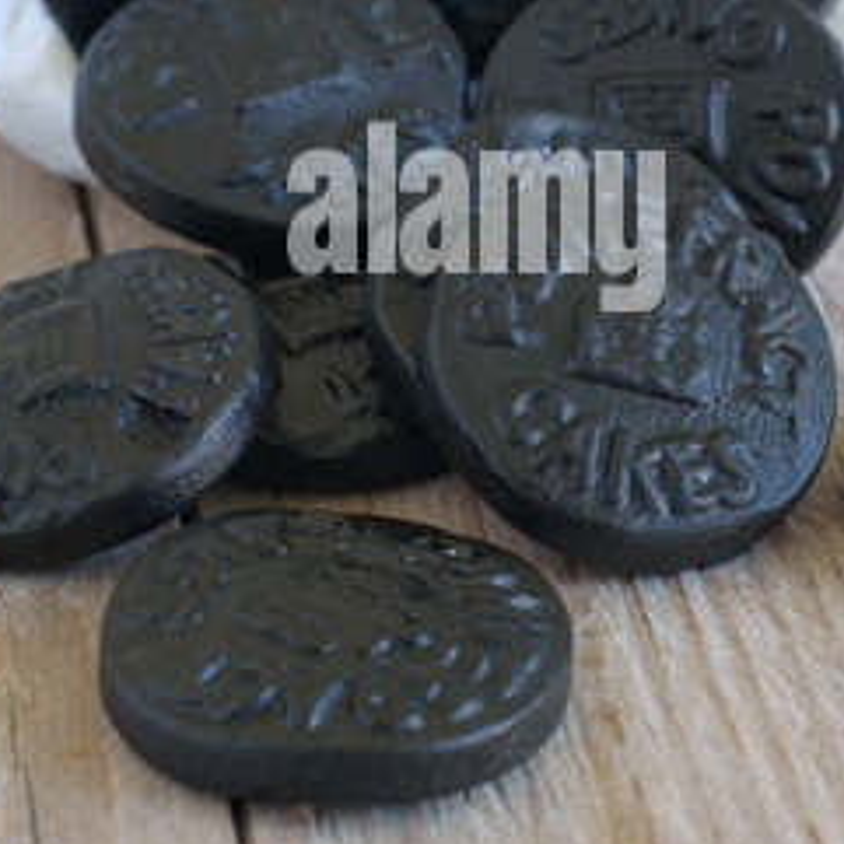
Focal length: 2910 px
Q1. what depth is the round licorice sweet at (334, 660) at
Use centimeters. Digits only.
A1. 15.5

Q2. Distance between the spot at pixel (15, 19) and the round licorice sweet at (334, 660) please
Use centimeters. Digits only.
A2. 6.6

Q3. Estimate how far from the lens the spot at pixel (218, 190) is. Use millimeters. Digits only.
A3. 186

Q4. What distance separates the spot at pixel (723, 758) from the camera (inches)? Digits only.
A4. 6.3

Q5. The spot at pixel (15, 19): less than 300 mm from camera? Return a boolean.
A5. true

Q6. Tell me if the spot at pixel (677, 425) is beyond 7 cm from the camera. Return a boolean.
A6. true

